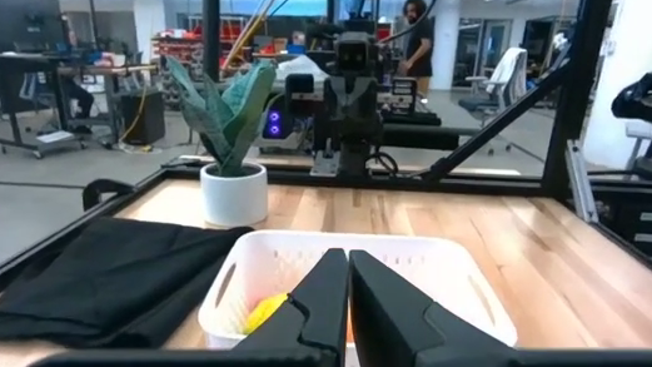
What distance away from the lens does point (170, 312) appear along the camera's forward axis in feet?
1.36

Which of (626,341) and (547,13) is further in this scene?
(547,13)

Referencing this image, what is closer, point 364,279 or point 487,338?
point 487,338

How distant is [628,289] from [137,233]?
0.67 meters

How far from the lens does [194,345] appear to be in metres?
0.39

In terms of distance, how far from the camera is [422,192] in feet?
2.83

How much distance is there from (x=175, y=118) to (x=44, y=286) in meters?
5.04

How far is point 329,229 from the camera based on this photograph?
67.1cm

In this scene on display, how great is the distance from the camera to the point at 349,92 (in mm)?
683

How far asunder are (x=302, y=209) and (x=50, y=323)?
1.439 feet

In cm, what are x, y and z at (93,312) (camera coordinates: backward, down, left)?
(-39.6, 13.1, 23.7)

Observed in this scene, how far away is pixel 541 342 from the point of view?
0.43 meters

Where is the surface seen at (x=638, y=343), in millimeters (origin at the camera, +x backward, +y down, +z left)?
(-435, 171, -332)

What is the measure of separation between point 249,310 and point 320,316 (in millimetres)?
329

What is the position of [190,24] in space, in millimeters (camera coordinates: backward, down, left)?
(-4835, -1904, 1626)

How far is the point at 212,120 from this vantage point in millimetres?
641

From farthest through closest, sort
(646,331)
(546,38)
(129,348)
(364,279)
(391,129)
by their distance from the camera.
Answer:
(546,38), (391,129), (646,331), (129,348), (364,279)

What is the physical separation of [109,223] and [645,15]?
3.96 metres

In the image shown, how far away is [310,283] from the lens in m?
0.08

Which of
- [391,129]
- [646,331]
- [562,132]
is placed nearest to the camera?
[646,331]

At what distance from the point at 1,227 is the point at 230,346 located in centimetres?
303.5

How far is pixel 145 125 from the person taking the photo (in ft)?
14.28

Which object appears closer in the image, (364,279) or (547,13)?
(364,279)
